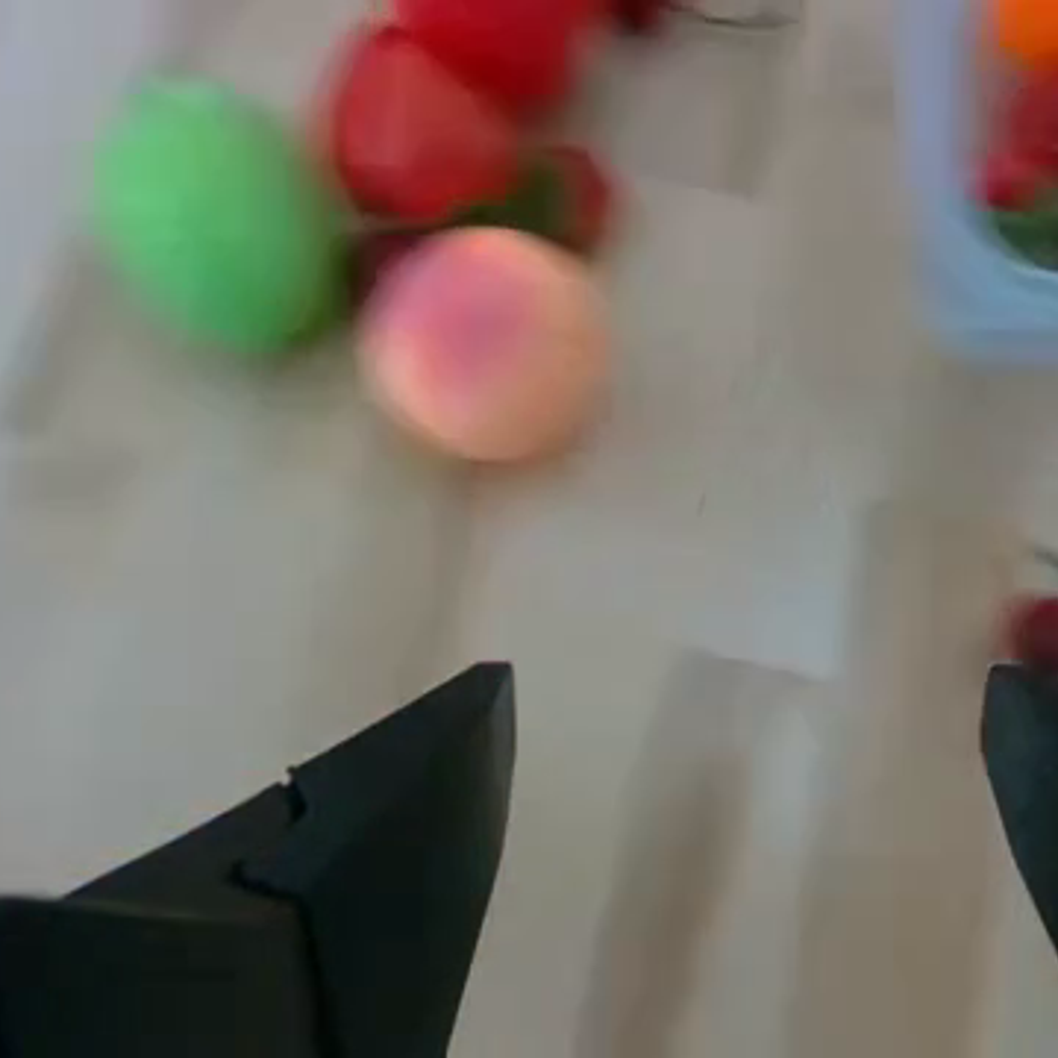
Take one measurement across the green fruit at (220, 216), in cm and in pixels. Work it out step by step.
Real size ~ 5.1 cm
Edge pixels: (135, 294), (296, 148)
Apparent size = sqrt((296 - 135)**2 + (294 - 148)**2) = 217 px
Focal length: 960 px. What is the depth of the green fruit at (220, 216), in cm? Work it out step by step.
Depth = focal length * real size / apparent size = 960 * 5.1 / 217 = 22.6 cm
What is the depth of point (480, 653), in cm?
23.1
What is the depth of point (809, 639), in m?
0.237
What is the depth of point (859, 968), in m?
0.218
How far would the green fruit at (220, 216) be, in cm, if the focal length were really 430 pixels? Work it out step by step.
Depth = focal length * real size / apparent size = 430 * 5.1 / 217 = 10.1 cm
